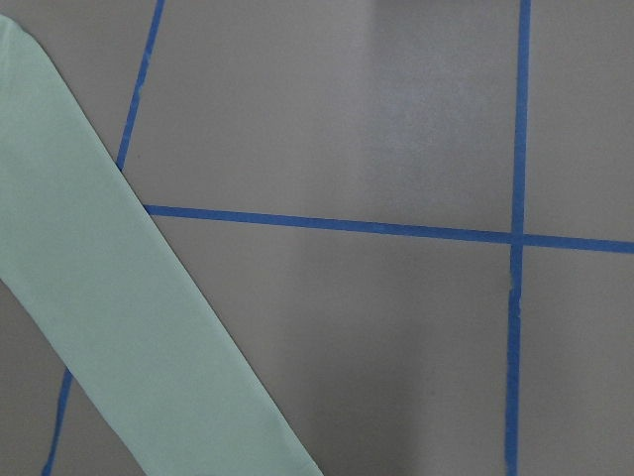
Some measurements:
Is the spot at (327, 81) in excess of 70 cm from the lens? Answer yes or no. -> no
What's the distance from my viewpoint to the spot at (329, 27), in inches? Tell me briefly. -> The spot at (329, 27) lies at roughly 19.2 in from the camera.
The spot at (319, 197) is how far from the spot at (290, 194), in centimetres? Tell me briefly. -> Going straight from the spot at (290, 194) to the spot at (319, 197) covers 2.9 cm.
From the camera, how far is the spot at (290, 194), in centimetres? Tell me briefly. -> The spot at (290, 194) appears at a camera distance of 44.9 cm.
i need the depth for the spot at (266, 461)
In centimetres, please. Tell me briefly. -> The camera is separated from the spot at (266, 461) by 39.3 cm.
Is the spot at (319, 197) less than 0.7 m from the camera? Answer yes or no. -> yes
